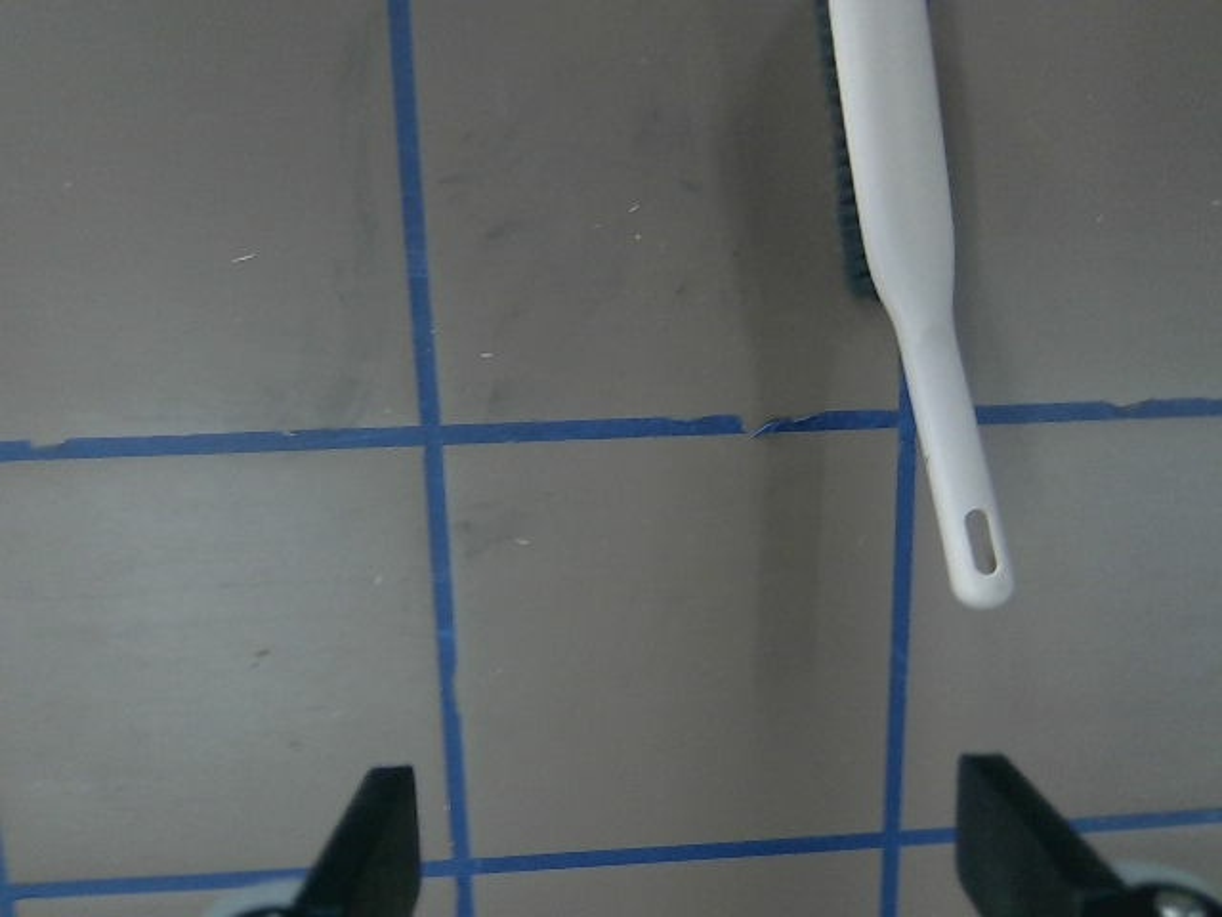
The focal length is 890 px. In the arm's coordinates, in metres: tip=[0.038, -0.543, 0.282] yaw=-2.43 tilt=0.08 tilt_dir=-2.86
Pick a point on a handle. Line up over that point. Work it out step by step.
Handle: pixel (965, 505)
Where the gripper would land: (603, 500)
Gap right in the image ≈ 0.147 m
Gap up in the image ≈ 0.008 m
Image right, in the arm's axes = (cos(yaw), sin(yaw)) = (cos(-2.43), sin(-2.43)) = (-0.757, -0.653)
Image up, in the arm's axes = (-sin(yaw), cos(yaw)) = (0.653, -0.757)
Move = gap right * image right + gap up * image up = 0.147 * (-0.757, -0.653) + 0.008 * (0.653, -0.757) = (-0.106, -0.102) m
New position = tip + move = (0.038, -0.543) + (-0.106, -0.102) = (-0.068, -0.645) m
Distance to move = sqrt((-0.106)^2 + (-0.102)^2) = 0.147 m
Lined up already (within 0.02 m)? 0.147 >= 0.02, so no
